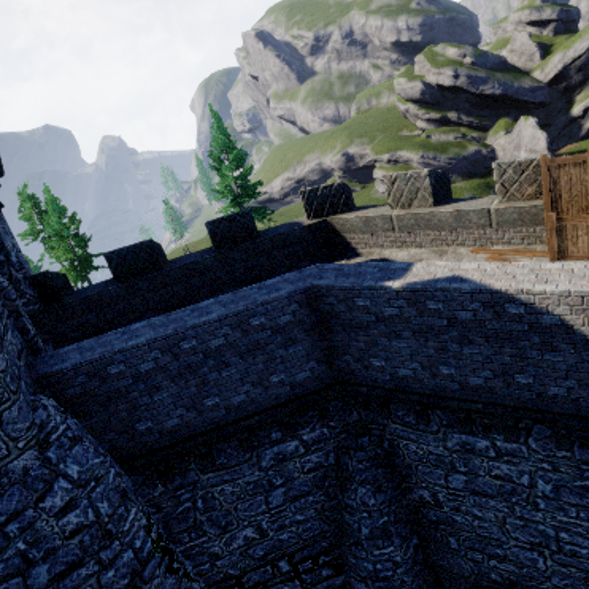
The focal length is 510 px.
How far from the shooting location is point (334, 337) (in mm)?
11456

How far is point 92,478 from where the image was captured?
964 centimetres

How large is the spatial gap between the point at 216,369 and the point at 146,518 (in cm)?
319

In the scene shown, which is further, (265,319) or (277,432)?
(277,432)

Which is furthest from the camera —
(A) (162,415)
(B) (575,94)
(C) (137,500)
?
(B) (575,94)

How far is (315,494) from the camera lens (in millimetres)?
13789

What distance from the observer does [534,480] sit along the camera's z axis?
35.7 ft

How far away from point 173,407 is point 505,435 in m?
7.13

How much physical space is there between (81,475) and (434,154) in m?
57.9

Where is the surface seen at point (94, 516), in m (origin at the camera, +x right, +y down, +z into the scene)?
(-3.44, 3.85, 9.54)

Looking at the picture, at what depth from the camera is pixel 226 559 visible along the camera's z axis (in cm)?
1405

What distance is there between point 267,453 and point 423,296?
239 inches

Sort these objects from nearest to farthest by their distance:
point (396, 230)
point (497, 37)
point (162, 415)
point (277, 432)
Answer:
point (162, 415) → point (277, 432) → point (396, 230) → point (497, 37)

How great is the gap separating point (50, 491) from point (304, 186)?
69875 millimetres

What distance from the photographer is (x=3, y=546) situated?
9.00 metres

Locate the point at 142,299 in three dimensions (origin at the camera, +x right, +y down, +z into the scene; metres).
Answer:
(-4.21, 0.07, 14.81)

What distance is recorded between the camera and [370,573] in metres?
13.6

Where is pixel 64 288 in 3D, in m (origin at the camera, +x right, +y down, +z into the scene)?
(-6.45, -0.25, 15.11)

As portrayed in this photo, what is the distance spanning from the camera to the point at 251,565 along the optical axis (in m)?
14.3

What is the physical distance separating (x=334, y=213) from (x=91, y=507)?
9.45 meters

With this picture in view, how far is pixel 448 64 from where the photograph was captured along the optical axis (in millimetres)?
58947

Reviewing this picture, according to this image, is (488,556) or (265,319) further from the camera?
(488,556)

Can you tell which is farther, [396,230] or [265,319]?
[396,230]
